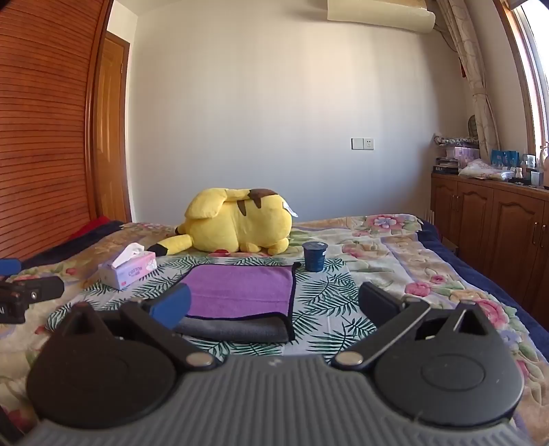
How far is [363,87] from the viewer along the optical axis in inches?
62.49

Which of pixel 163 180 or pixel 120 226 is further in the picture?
pixel 163 180

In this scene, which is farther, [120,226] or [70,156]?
[120,226]

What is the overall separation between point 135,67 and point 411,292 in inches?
98.31

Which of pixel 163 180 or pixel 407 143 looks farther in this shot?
pixel 163 180

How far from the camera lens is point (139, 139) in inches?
71.98

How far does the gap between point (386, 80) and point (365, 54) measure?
0.262 m

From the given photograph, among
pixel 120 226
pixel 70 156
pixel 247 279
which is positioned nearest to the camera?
pixel 247 279

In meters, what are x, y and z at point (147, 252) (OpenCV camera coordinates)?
(-0.358, 0.076, 0.640)

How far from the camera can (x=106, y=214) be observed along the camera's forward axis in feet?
5.346

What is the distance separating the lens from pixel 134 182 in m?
1.924

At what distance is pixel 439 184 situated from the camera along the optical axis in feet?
5.152

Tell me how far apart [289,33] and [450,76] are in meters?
1.353

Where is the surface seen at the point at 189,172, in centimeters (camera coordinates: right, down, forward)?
(-67.1, -41.3, 185.9)

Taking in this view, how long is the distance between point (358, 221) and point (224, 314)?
800 mm

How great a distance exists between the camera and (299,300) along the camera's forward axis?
507mm

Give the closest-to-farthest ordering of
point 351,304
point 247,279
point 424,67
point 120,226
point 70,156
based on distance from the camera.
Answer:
point 351,304
point 247,279
point 70,156
point 120,226
point 424,67

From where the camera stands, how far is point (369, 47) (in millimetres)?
1494

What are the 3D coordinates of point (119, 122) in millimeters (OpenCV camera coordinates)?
(-1304, -858, 1695)

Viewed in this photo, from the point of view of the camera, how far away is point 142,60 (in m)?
1.651

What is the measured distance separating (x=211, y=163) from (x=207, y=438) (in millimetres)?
1927

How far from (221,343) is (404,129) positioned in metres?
1.864

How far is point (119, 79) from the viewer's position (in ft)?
5.198
